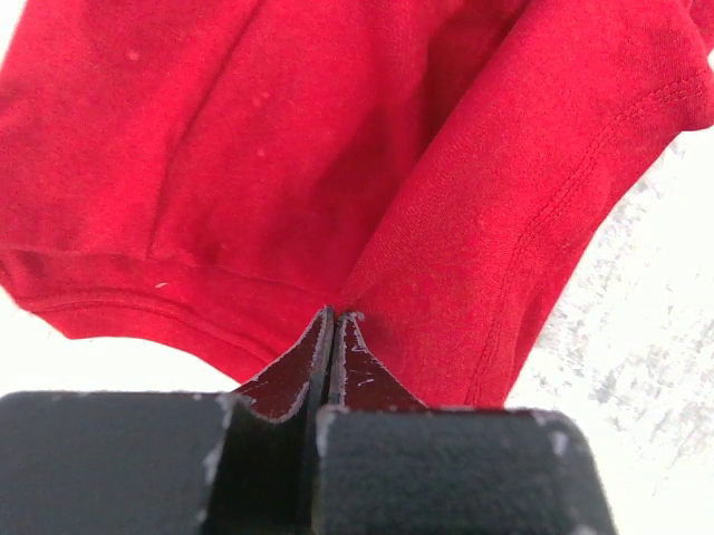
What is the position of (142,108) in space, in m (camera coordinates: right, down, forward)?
(-0.092, -0.070, 0.188)

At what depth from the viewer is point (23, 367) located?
23.1 cm

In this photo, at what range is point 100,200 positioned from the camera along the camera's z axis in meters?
0.194

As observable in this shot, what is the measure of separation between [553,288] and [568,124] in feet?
0.252

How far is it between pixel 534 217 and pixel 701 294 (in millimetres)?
117

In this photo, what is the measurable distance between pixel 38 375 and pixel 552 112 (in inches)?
11.03

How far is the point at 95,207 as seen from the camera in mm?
194

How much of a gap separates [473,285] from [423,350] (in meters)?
0.032

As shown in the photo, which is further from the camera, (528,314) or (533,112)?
(528,314)

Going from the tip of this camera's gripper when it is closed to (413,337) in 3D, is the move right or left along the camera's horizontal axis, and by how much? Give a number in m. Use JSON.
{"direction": "right", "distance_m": 0.028}

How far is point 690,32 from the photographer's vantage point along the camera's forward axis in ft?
0.549

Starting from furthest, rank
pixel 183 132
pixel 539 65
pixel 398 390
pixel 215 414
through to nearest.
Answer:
pixel 183 132 → pixel 539 65 → pixel 398 390 → pixel 215 414

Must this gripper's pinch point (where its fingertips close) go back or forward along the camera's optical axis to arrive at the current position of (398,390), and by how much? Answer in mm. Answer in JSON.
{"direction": "back", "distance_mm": 67}

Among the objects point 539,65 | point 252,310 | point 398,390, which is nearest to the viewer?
point 398,390

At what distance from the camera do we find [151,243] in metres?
0.197

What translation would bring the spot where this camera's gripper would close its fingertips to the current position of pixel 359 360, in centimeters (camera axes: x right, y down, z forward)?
(0.7, 0.3, -5.0)

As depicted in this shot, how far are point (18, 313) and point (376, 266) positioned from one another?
0.193 m

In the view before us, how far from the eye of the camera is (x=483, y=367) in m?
0.186

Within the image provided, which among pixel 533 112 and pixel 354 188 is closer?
pixel 533 112

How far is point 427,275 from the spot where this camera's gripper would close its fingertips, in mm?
39

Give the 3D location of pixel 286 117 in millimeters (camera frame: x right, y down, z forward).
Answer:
(-30, -67, 190)

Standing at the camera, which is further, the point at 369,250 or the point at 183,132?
the point at 183,132

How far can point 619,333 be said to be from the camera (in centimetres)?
22.8

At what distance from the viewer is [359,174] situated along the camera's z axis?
0.646ft

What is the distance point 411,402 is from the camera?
78 millimetres

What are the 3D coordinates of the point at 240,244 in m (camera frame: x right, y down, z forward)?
(-0.054, -0.012, 0.204)

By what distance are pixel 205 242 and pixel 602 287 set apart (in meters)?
0.197
